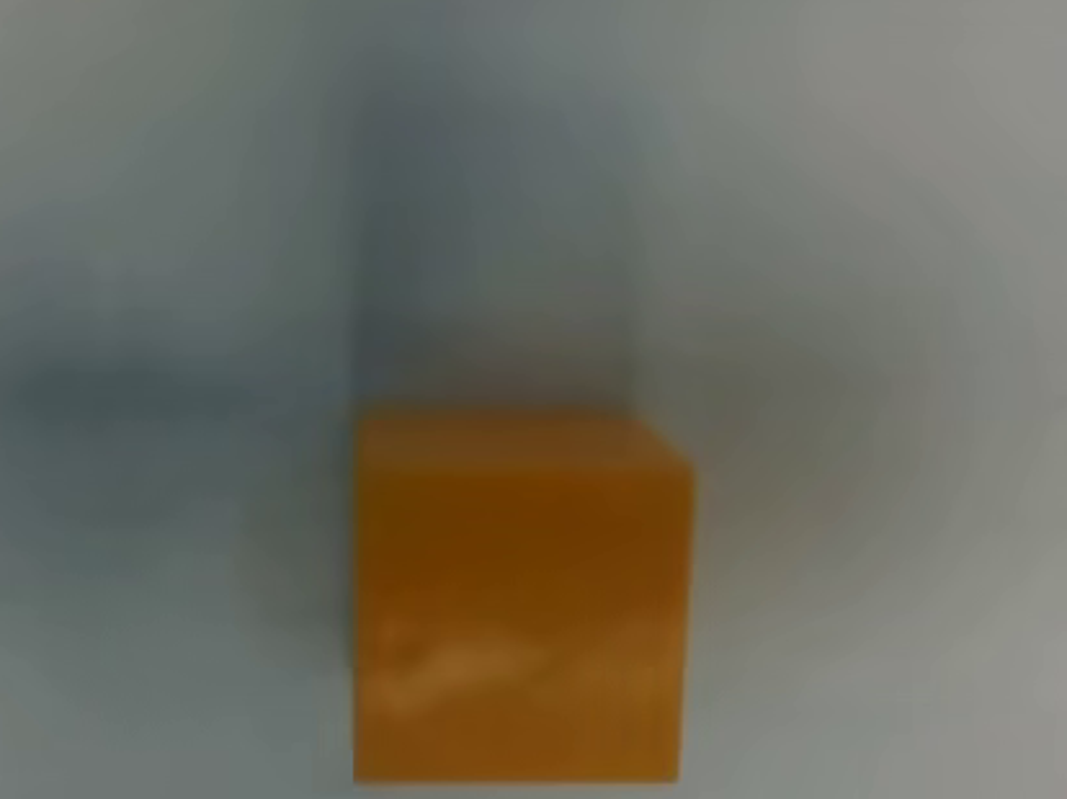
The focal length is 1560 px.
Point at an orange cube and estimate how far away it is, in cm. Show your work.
Position in the image: (521, 596)
Edge pixels: (354, 595), (689, 595)
Apparent span = 689 - 354 = 335 px
Real span ≈ 4.0 cm
Depth = focal length × real span / apparent span = 1560 × 4.0 / 335 = 18.6 cm
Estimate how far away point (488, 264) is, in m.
0.21
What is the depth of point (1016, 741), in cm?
23.1
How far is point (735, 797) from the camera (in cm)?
23.1
